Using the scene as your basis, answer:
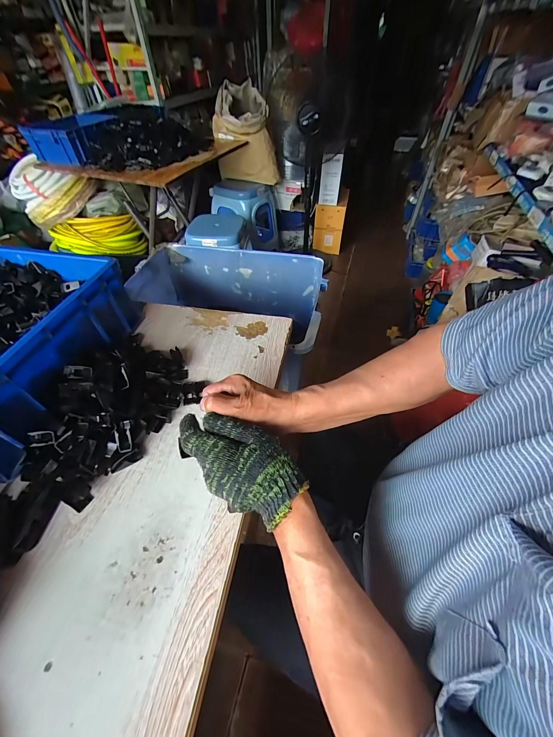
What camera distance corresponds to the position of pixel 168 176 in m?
1.144

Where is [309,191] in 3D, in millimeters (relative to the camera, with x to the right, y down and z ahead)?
(204, -1108, 1765)

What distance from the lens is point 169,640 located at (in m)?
0.265

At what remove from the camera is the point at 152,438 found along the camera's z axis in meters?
0.397

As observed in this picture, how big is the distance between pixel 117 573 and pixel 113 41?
2420 mm

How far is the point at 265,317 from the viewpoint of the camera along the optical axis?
1.810 ft

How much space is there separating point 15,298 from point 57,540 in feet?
1.315

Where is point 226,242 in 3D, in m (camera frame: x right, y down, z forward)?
(-0.242, -0.606, 1.358)

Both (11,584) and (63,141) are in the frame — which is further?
(63,141)

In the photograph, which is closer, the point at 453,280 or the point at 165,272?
the point at 165,272

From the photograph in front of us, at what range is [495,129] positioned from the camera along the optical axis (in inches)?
39.44

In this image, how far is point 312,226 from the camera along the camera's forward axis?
6.759 ft

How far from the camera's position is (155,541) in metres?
0.318

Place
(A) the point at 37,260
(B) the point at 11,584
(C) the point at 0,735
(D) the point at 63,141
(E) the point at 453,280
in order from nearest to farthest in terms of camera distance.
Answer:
(C) the point at 0,735 < (B) the point at 11,584 < (A) the point at 37,260 < (E) the point at 453,280 < (D) the point at 63,141

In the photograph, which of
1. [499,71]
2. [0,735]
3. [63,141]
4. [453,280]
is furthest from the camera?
[499,71]

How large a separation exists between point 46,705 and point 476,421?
44.9 centimetres

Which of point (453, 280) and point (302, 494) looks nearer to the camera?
point (302, 494)

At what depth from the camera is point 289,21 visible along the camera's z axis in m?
1.421

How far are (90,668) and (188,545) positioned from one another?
118 mm

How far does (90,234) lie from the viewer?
156.9 cm

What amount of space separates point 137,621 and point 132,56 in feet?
7.972

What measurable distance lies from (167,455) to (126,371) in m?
0.133

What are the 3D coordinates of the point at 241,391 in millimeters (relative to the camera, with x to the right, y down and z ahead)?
(-43, 28, 346)
